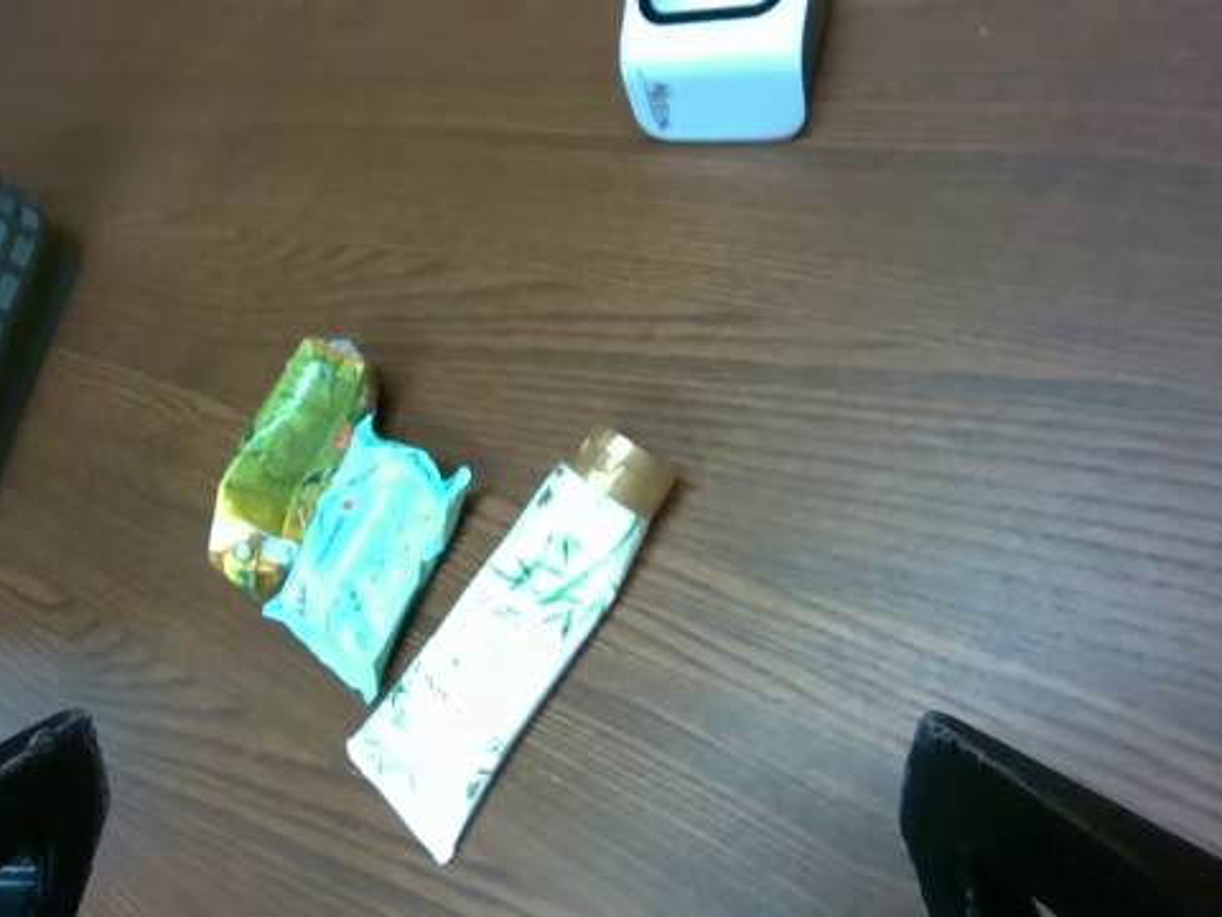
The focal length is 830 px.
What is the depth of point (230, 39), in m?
0.67
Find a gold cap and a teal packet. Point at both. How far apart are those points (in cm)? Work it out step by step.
Gold cap: pixel (617, 467), depth ~ 36.4 cm
Teal packet: pixel (390, 508), depth ~ 42.9 cm
Gap in the image plane ~ 11.0 cm
Depth gap = 42.9 - 36.4 = 6.5 cm
Total distance = sqrt(gap in the image plane**2 + depth gap**2) = sqrt(11.0**2 + 6.5**2) = 12.8 cm
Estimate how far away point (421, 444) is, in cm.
46.7
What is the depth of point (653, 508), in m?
0.37
